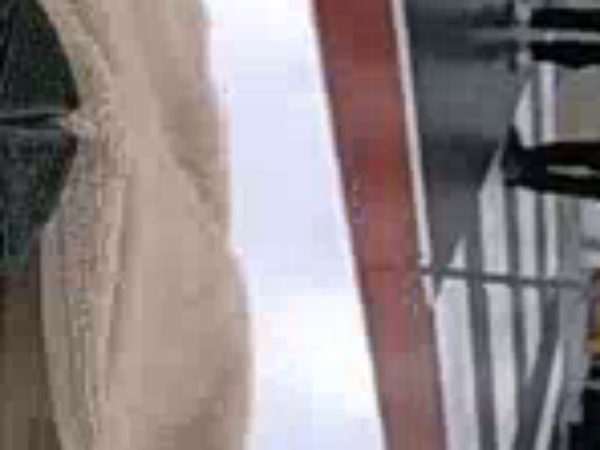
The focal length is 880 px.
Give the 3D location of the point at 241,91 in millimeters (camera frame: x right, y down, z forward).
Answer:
(-33, -78, 508)

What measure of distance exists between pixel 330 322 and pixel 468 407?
4458 millimetres

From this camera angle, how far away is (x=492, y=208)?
508.2cm

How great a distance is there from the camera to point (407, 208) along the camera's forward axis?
11.762 feet

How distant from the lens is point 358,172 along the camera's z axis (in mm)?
3021

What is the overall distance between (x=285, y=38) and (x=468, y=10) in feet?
12.739

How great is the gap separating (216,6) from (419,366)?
3.600 m

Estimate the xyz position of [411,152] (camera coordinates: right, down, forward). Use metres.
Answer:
(0.459, -0.301, 3.561)

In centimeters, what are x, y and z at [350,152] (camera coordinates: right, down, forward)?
(17.3, -24.7, 292.1)

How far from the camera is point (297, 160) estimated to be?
58.5 cm

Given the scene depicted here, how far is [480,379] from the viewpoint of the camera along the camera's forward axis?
510.7 centimetres

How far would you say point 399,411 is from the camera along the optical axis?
3.697 metres

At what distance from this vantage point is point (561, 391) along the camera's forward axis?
8207mm

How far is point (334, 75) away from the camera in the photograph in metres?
2.738

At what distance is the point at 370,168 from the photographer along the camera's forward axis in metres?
3.132

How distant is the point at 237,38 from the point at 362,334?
310 millimetres
